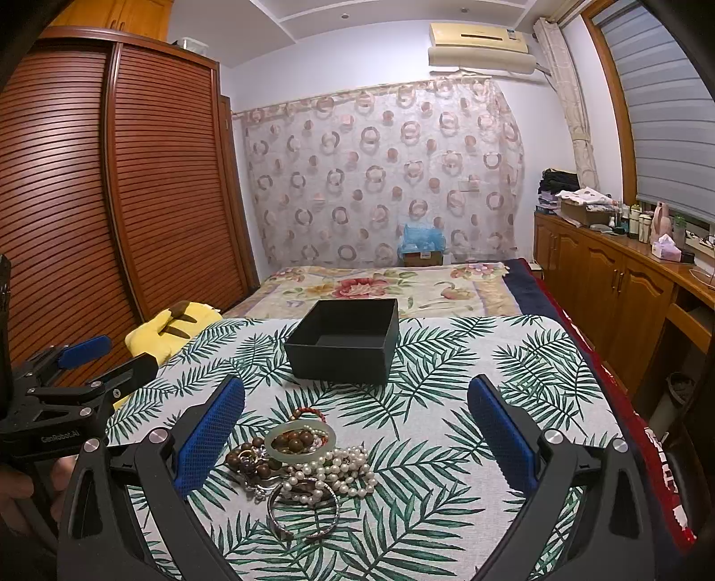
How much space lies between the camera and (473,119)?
5.388 feet

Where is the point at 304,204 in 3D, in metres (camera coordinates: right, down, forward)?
(-0.439, -0.818, 2.195)

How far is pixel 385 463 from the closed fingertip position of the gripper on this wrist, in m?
0.150

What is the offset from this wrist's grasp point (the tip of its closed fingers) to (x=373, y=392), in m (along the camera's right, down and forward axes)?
(0.019, 0.072, 0.186)

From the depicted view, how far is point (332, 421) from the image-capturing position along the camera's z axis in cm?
28.1

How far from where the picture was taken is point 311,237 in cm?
230.5

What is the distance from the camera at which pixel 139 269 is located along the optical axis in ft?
2.534

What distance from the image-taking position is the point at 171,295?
0.943 meters

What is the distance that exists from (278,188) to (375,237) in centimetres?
93.7

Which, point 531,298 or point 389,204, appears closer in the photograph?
point 531,298

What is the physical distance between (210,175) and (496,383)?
144.4cm

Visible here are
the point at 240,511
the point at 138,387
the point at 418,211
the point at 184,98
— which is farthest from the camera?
the point at 418,211

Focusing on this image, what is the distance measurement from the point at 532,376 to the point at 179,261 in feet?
4.049

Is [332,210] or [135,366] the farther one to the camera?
[332,210]

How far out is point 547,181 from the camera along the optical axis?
1.593 metres

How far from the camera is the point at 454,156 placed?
1.821 metres

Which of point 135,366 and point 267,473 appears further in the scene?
point 267,473

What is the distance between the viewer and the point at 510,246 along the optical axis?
196.7 cm

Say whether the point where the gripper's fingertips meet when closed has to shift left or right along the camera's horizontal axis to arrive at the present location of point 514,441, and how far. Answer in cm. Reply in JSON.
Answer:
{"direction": "right", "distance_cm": 5.0}

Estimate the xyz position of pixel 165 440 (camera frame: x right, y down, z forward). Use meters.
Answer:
(-0.060, 0.044, 0.063)

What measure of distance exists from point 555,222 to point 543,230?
8.62 inches

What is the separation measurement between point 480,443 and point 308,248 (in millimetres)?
2279

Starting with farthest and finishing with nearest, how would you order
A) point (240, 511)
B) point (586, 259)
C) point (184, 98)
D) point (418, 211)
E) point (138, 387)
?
point (418, 211) → point (586, 259) → point (184, 98) → point (240, 511) → point (138, 387)

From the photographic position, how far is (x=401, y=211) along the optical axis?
2.106 meters

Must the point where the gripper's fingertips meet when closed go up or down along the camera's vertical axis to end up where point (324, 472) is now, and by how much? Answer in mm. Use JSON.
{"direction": "down", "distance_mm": 108}

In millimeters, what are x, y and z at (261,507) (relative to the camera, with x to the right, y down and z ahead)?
(-85, 185, 185)

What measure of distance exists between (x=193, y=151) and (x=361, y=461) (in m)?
1.397
